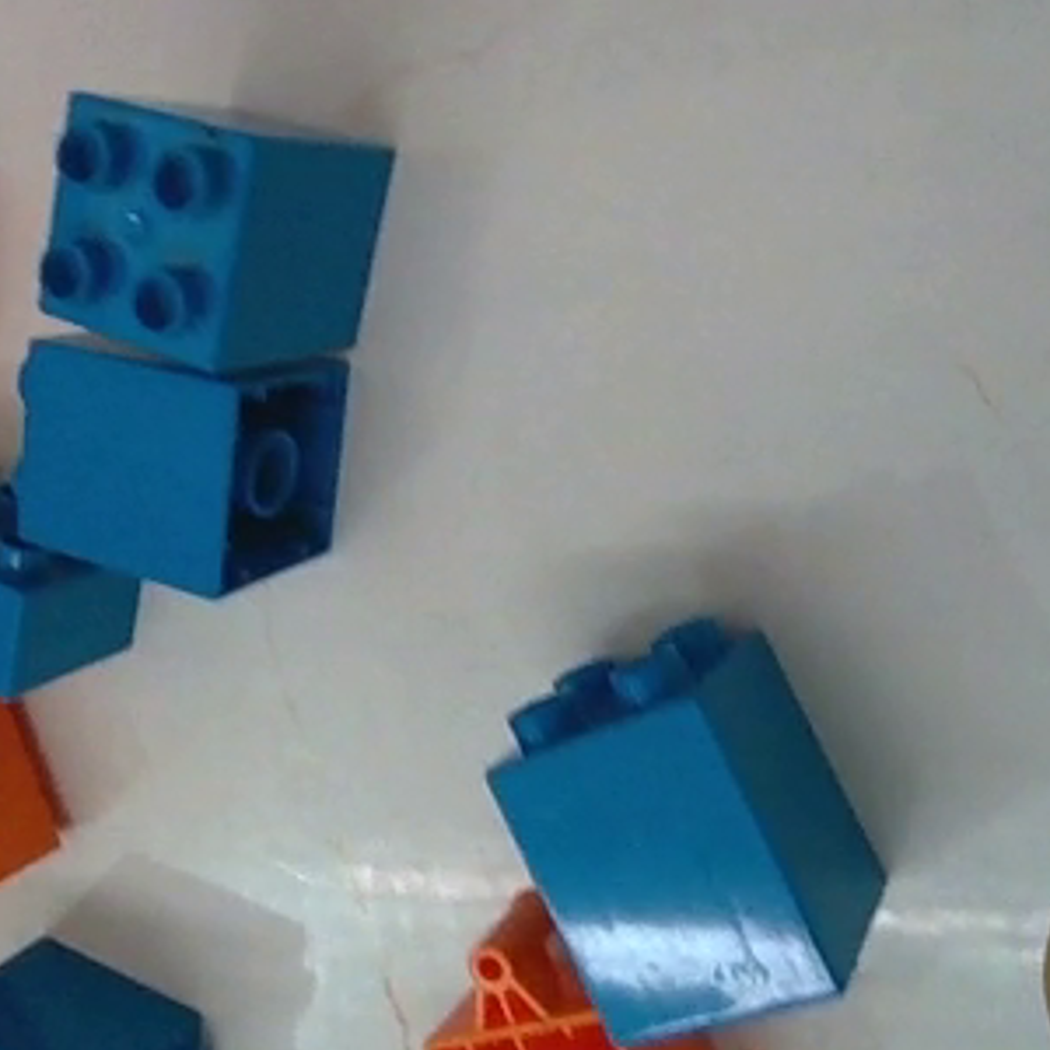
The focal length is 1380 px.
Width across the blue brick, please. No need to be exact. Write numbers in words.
Four centimetres
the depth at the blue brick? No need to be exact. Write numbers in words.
Sixteen centimetres
